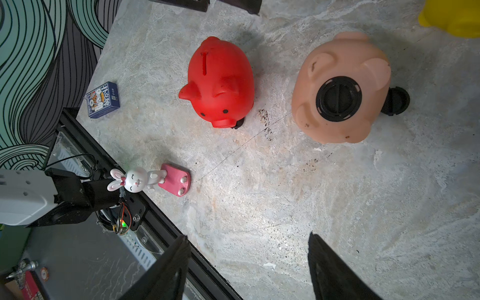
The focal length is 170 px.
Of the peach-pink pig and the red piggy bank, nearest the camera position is the peach-pink pig.
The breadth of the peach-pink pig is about 0.096 m.
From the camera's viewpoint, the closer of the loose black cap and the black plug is the black plug.
